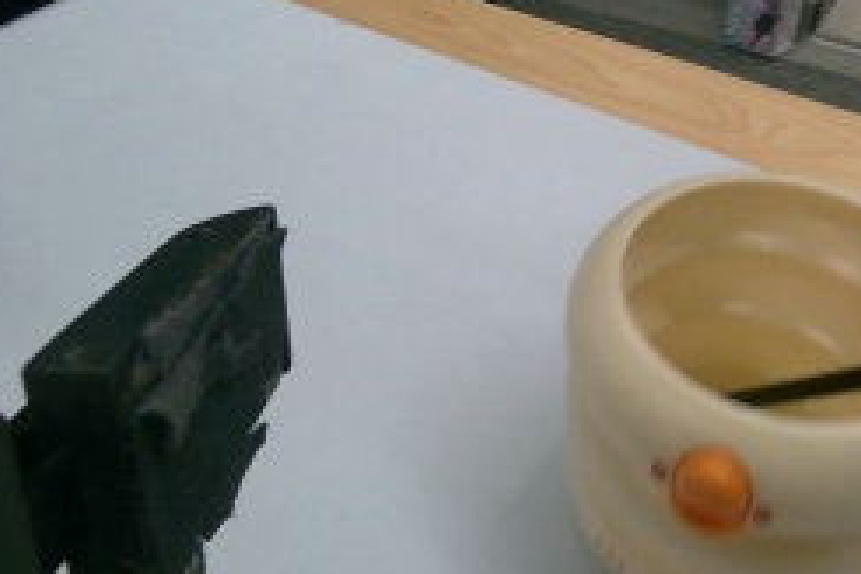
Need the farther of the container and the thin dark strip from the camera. thin dark strip
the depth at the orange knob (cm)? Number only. 15.5
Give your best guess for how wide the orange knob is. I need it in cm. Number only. 1.7
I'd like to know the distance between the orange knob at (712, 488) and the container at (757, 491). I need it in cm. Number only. 0.9
